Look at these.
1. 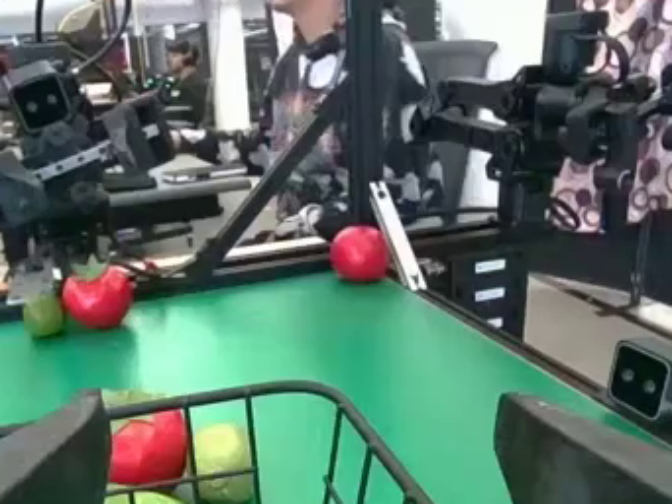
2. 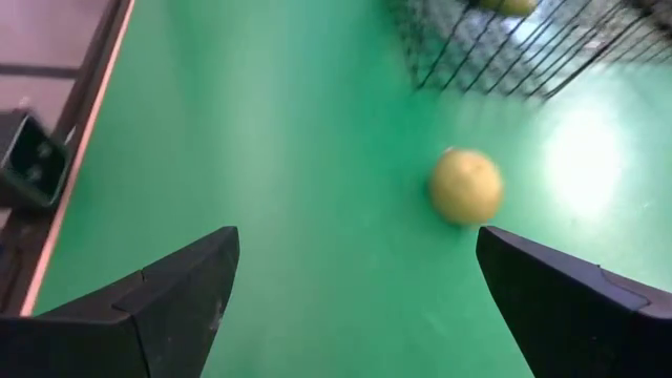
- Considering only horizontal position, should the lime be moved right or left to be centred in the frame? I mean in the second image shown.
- Left.
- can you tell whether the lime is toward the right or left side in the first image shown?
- Left.
